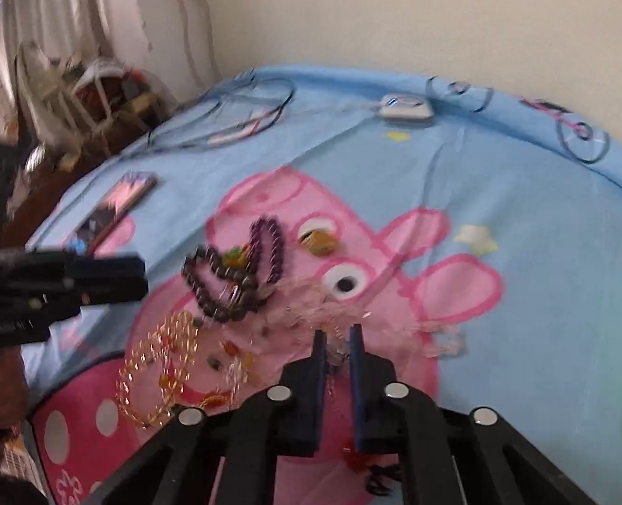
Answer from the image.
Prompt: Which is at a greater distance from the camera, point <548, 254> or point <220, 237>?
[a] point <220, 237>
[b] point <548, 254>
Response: [a] point <220, 237>

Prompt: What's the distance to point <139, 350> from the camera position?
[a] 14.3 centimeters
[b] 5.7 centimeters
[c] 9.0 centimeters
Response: [a] 14.3 centimeters

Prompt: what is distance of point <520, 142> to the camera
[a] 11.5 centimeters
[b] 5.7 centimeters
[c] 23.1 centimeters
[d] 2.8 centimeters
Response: [c] 23.1 centimeters

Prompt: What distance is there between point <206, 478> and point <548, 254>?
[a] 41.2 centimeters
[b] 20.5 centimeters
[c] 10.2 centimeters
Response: [b] 20.5 centimeters

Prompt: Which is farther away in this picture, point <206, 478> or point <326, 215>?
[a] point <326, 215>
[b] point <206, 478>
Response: [a] point <326, 215>

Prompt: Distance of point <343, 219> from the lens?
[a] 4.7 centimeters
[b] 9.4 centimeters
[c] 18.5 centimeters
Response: [c] 18.5 centimeters

